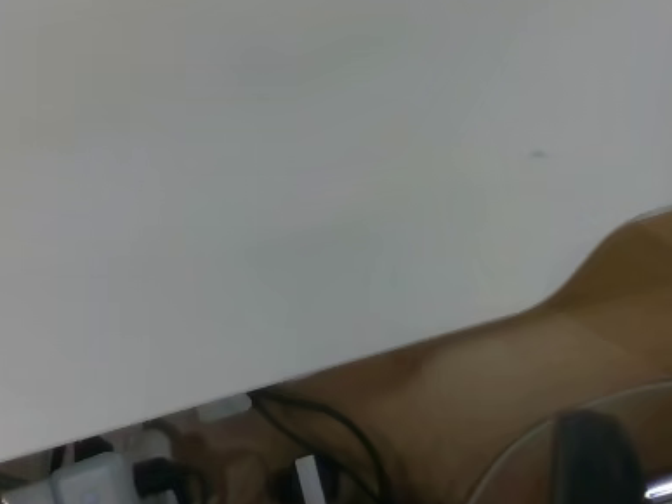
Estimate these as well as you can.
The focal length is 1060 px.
Check the photo: how much farther is the point at <202, 484> than the point at <153, 26> (centimeters)? Format: JSON Answer: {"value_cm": 73.9}
In this image, is the point at <158, 39> over 100 cm away from the camera? Format: JSON Answer: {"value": false}
Could you estimate how far the point at <84, 197> is from the camera (centimeters)? Format: JSON Answer: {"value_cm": 42.8}
The point at <405, 192> is how far from the camera (centimeters)? Format: JSON Answer: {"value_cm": 42.1}
From the camera, how far is the point at <217, 310> (centimeters)? Format: JSON Answer: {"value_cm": 42.0}
Could you estimate how far the point at <96, 421> is from the camera (centimeters)? Format: JSON Answer: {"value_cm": 41.9}
